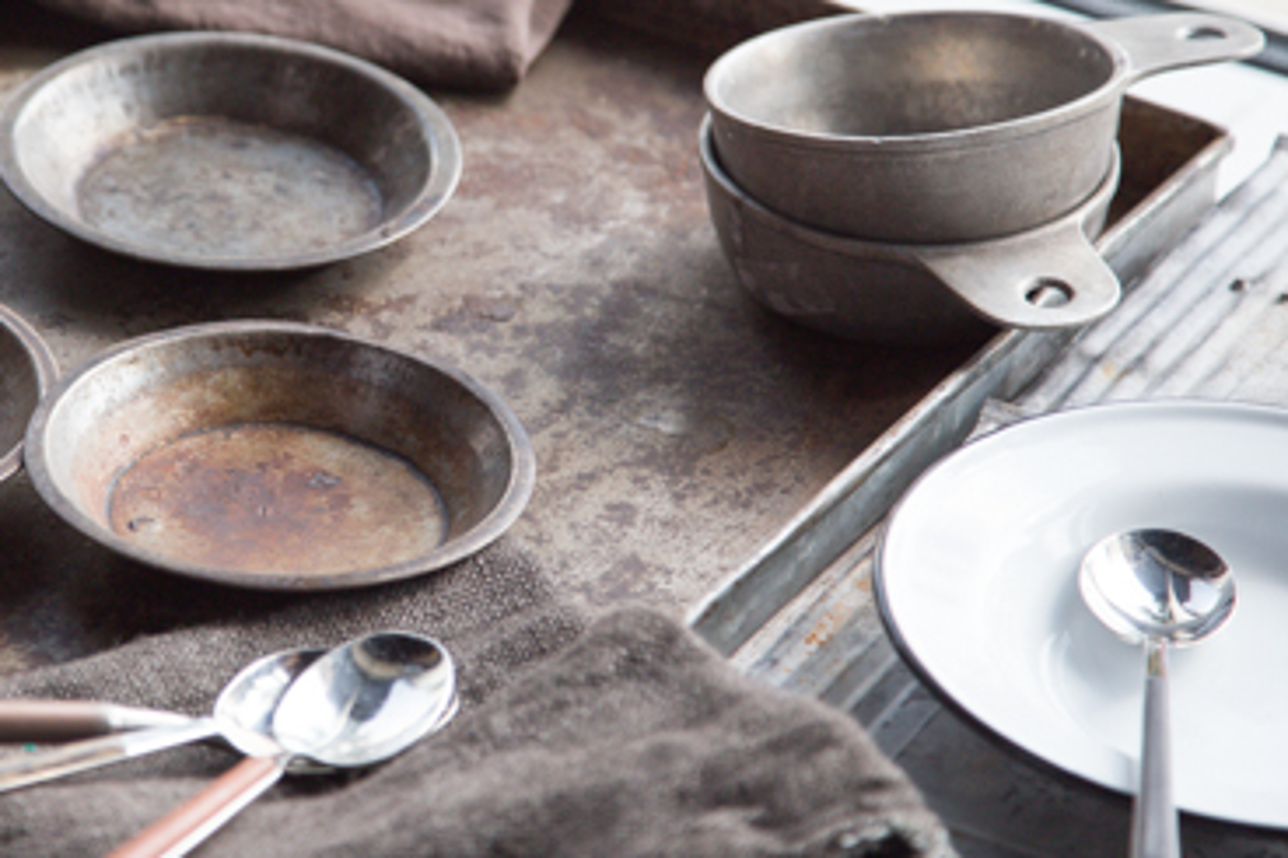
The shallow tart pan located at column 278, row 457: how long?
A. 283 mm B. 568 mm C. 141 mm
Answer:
C
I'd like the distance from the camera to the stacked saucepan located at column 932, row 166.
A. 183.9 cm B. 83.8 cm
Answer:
B
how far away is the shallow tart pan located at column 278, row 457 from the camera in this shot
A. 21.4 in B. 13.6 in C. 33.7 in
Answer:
C
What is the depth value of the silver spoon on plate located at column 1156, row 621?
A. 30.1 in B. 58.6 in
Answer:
A
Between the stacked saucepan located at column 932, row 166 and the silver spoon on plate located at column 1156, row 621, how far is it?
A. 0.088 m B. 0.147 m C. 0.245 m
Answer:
B
